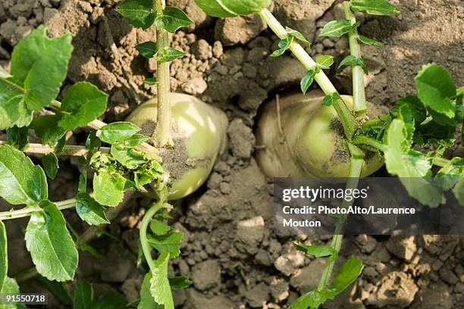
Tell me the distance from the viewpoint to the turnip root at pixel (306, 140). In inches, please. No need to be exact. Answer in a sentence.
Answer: Along the camera's viewing axis, the turnip root at pixel (306, 140) is 21 inches out.
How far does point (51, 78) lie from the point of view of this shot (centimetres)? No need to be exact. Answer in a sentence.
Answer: Looking through the camera, point (51, 78) is about 42 centimetres away.
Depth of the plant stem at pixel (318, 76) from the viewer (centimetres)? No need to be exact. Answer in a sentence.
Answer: The z-distance from the camera to the plant stem at pixel (318, 76) is 50 centimetres.
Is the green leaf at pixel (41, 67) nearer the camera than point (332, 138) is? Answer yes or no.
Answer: Yes
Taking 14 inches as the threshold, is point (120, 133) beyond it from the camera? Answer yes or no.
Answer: Yes
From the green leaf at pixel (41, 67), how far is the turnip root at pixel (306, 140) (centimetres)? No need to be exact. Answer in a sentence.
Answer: The estimated distance from the turnip root at pixel (306, 140) to the green leaf at pixel (41, 67) is 20 centimetres.
